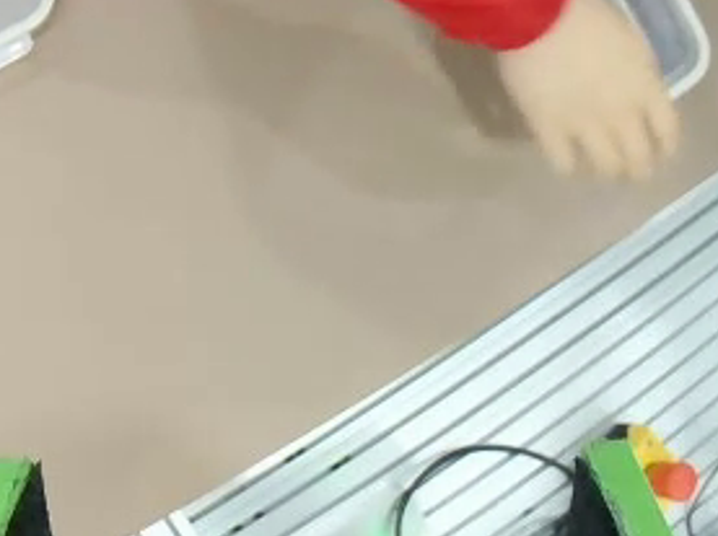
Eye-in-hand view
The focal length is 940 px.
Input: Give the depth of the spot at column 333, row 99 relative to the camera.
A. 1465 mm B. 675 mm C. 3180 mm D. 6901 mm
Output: B.
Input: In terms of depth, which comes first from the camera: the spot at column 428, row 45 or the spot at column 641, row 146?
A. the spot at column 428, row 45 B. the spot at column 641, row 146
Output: B.
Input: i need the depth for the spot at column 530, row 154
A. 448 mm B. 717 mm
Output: B.
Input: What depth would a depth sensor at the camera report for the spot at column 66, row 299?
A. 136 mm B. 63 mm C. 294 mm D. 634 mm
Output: D.
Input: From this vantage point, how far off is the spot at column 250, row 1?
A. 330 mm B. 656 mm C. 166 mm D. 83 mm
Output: B.
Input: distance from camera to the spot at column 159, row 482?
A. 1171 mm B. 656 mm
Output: B.
